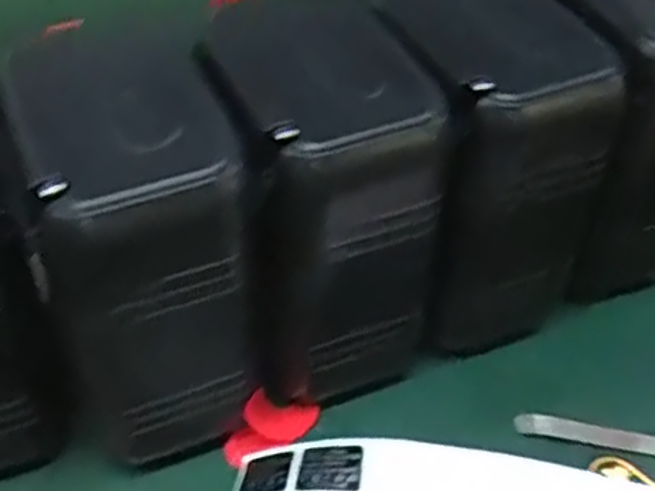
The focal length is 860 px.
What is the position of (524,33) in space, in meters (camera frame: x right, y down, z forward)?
(0.085, -0.092, 0.368)

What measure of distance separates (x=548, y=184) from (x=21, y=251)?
8.09 inches

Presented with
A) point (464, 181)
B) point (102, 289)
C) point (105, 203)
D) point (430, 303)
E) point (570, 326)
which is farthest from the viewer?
point (570, 326)

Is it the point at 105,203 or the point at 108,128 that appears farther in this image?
the point at 108,128

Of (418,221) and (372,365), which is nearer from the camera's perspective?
(418,221)

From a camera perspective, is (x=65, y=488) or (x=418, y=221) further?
(x=65, y=488)

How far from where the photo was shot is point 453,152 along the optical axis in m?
0.320

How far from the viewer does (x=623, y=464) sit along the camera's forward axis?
1.241 feet

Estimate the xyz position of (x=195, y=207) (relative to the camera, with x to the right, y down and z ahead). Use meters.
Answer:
(-0.043, -0.013, 0.280)

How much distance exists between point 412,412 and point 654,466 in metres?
0.109

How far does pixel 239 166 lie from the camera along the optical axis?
29.0 cm

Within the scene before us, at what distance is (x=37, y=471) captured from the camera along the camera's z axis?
35.9 cm

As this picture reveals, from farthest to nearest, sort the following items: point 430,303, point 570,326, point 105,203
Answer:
point 570,326 → point 430,303 → point 105,203

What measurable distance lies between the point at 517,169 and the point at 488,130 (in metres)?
0.025

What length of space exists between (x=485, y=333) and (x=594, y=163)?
0.338ft

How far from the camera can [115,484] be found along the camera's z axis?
0.360 m

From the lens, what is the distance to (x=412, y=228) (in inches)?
12.71

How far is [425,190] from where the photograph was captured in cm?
31.6

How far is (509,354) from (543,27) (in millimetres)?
156

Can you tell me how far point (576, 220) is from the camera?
37.5cm

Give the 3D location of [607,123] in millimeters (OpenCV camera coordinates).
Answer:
(112, -49, 341)

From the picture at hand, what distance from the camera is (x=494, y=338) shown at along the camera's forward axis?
1.367 feet

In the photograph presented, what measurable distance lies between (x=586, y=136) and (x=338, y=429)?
0.559 feet
